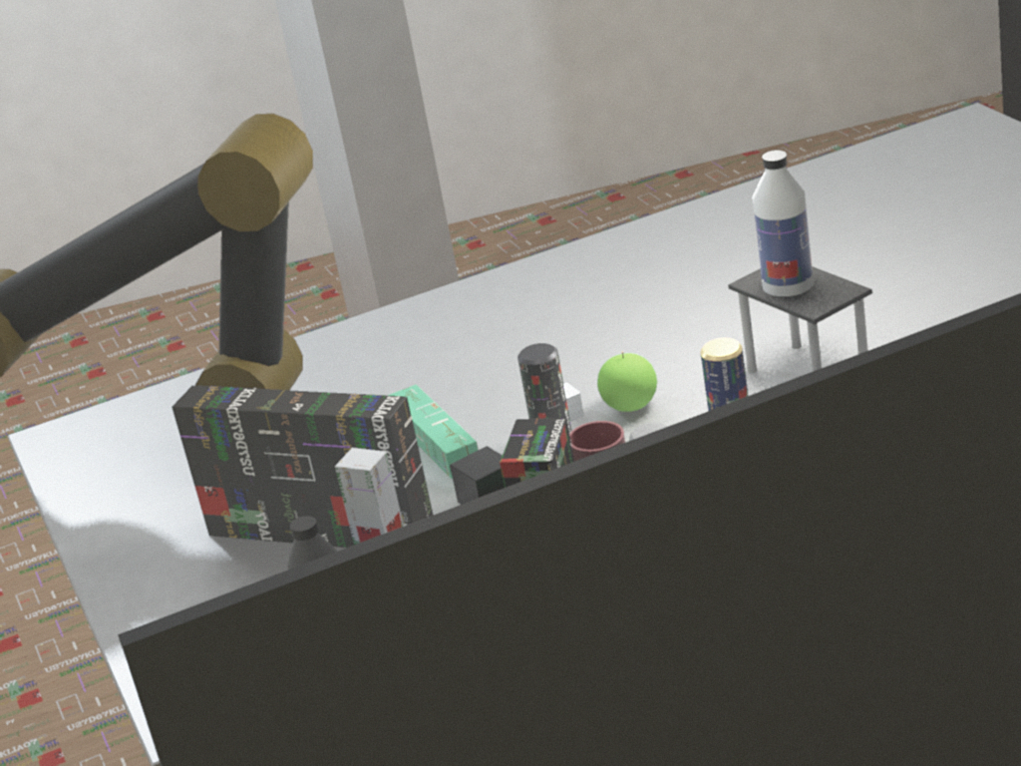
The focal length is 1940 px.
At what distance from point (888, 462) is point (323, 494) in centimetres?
75.5

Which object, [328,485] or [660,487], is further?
[328,485]

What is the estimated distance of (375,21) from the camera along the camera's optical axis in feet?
12.69

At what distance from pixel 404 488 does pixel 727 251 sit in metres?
0.84

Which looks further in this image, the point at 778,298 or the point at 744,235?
the point at 744,235

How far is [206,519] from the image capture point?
2.47 meters

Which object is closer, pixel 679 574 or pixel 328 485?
pixel 679 574

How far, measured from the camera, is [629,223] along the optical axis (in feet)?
10.15

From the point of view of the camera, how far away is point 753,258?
2915 mm

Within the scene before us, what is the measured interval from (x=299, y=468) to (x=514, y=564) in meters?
0.64

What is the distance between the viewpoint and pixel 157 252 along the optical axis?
246.2cm

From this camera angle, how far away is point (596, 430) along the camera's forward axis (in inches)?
93.28

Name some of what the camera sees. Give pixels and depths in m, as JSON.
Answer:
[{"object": "bottle", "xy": [782, 229], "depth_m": 2.465}]

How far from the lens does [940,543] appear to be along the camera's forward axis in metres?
2.00

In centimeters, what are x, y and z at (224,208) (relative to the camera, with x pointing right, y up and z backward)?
(-35.6, 21.7, -241.6)

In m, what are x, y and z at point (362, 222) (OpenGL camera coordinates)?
(-0.308, 0.332, -4.032)

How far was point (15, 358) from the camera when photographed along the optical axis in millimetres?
2538

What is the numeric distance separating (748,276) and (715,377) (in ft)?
0.73
